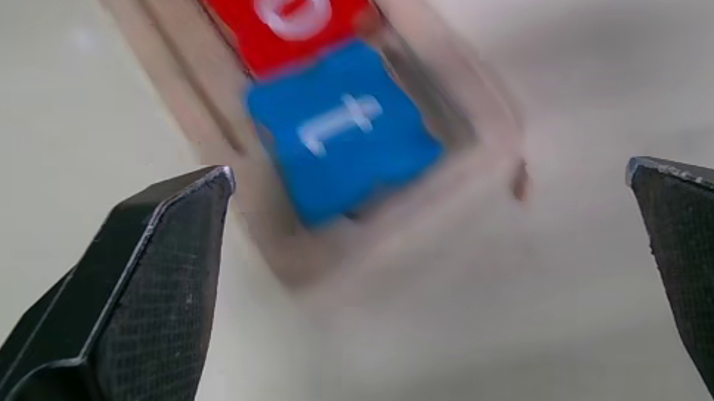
Operator: I'm about to grab the blue block located at (345, 134). How wide is it in metres? Answer in JSON.
Robot: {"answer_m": 0.031}
Operator: Now find how far the blue block located at (345, 134) is from the wooden tray located at (188, 59). (in metres) Answer in JSON.
Robot: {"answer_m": 0.043}
Operator: What's the depth to the blue block located at (345, 134) in metres? Answer in JSON.
Robot: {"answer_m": 0.123}
